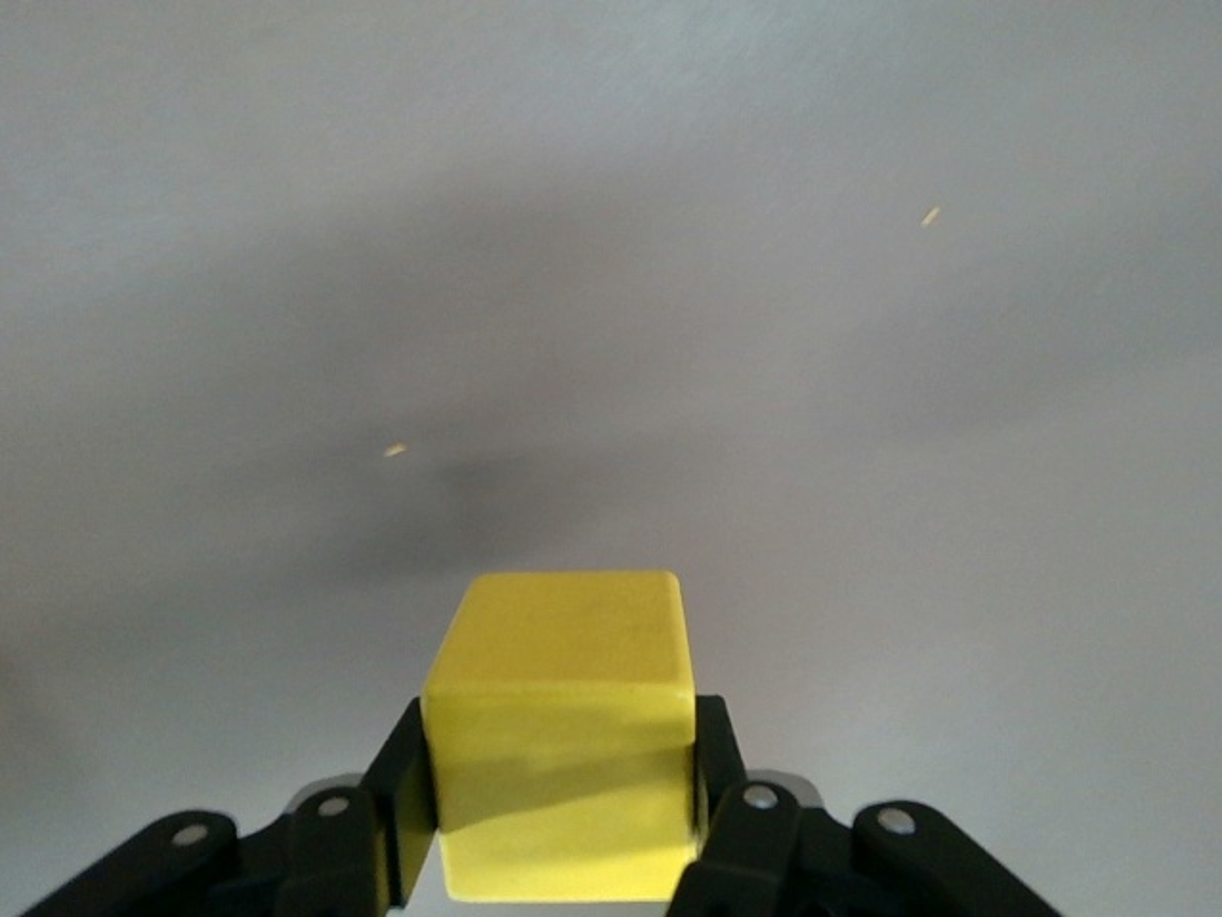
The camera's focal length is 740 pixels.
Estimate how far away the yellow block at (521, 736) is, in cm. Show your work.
True span ≈ 4.9 cm
Edge pixels: (426, 736), (694, 736)
Span in the image = 694 − 426 = 268 px
Depth = focal length × true span ÷ span in the image = 740 × 4.9 ÷ 268 = 13.5 cm
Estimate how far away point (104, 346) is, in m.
0.32
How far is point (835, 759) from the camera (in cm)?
42.5
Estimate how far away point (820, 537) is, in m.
0.36
